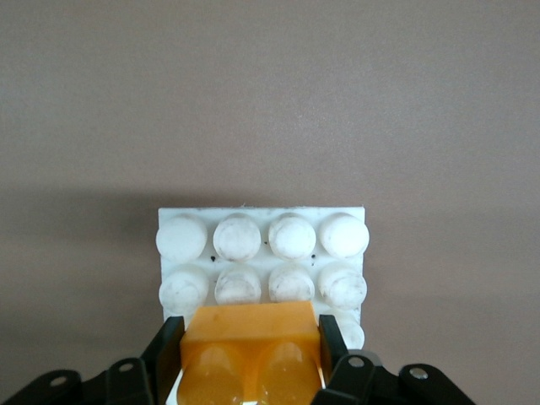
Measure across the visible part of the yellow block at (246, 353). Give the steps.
Actual span: about 5.9 cm
Edge pixels: (180, 353), (321, 353)
Apparent span = 321 - 180 = 141 px
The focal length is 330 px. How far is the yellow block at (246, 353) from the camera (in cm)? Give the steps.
Depth = focal length * actual span / apparent span = 330 * 5.9 / 141 = 13.8 cm
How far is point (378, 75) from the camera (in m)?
0.203
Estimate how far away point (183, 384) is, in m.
0.124
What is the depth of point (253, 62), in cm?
19.6
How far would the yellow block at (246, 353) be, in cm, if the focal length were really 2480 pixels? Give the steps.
Depth = focal length * actual span / apparent span = 2480 * 5.9 / 141 = 103.8 cm
